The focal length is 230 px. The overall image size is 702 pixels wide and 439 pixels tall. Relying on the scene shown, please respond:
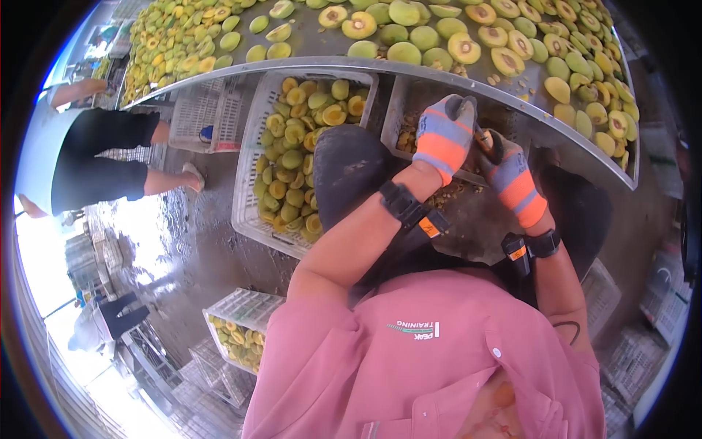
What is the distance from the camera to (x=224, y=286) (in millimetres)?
1192

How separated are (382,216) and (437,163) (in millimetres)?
94

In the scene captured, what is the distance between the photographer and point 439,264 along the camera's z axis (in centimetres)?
37.0

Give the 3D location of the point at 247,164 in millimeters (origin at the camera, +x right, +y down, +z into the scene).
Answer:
(-347, -215, 636)

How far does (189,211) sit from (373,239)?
134.9cm

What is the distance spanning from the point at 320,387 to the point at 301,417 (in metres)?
0.031

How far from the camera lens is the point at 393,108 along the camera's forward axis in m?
0.460

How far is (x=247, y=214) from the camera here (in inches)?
28.28

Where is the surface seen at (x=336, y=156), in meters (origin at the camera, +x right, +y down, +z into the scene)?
(-0.027, -0.103, 0.293)

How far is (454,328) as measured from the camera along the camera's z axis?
18.8 centimetres

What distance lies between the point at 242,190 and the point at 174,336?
2.407 m

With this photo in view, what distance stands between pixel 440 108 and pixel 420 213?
0.459 ft

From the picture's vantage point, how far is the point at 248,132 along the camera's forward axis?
576 millimetres

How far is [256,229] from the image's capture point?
2.282 feet

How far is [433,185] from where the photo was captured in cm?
26.1

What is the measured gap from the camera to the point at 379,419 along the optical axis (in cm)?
12.0

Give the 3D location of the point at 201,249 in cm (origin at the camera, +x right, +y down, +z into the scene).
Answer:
(-98.1, 10.5, 117.4)
